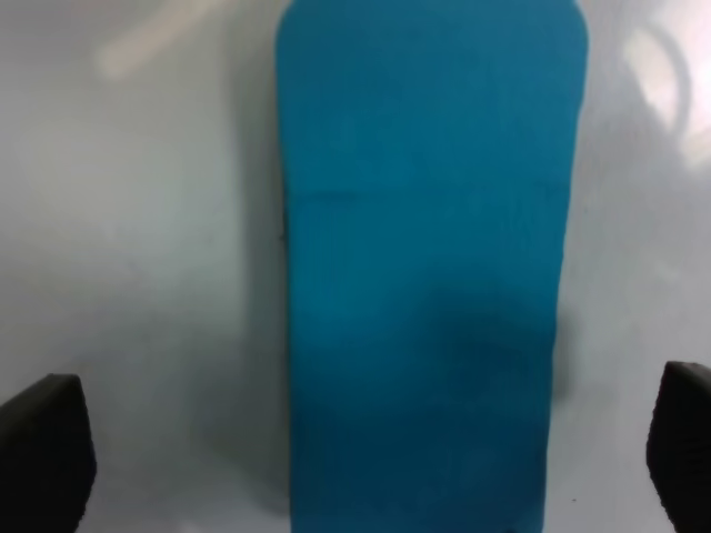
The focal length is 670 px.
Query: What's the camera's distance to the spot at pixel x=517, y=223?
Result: Maybe 0.110 m.
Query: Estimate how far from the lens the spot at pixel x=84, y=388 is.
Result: Roughly 0.108 m from the viewpoint.
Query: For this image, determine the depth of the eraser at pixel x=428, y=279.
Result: About 0.113 m.
